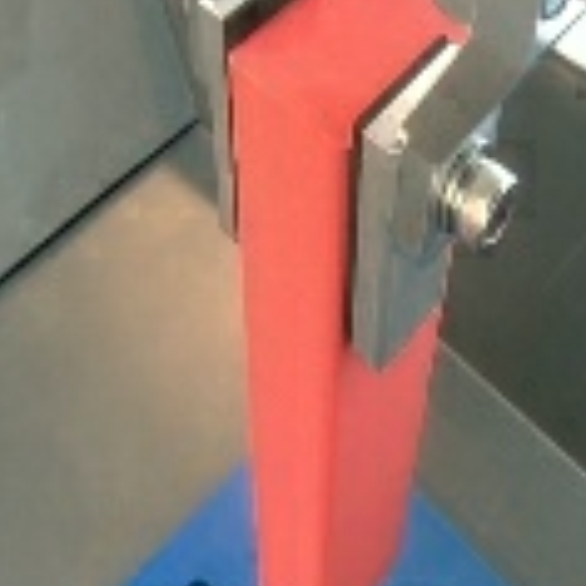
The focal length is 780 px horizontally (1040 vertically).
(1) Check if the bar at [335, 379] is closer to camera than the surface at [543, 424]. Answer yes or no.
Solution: yes
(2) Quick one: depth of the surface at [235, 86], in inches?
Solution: 4.9 inches
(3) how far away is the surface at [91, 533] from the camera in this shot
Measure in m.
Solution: 0.426 meters
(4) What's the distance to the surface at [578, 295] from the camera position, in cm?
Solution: 41.9 centimeters
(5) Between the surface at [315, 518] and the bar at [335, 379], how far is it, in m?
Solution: 0.036 meters
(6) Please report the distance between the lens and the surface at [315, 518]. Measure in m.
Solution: 0.173 meters
